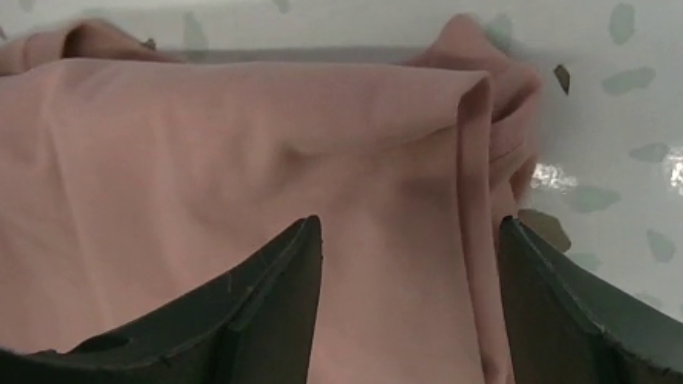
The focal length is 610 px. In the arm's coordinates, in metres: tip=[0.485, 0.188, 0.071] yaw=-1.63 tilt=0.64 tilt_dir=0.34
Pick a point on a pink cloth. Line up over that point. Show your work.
Pink cloth: pixel (103, 181)
Spot straight below the gripper: (427, 207)
Error right in the picture ≈ -0.098 m
Error up in the picture ≈ 0.002 m
Picture right, in the arm's axes = (cos(yaw), sin(yaw)) = (cos(-1.63), sin(-1.63)) = (-0.059, -0.998)
Picture up, in the arm's axes = (-sin(yaw), cos(yaw)) = (0.998, -0.059)
Move = error right × picture right + error up × picture up = -0.098 × (-0.059, -0.998) + 0.002 × (0.998, -0.059) = (0.008, 0.098) m
Goal = tip + move = (0.485, 0.188) + (0.008, 0.098) = (0.493, 0.286) m
Length of the move = √(0.008² + 0.098²) = 0.098 m
Lined up already (within 0.02 m)? 0.098 ≥ 0.02, so no
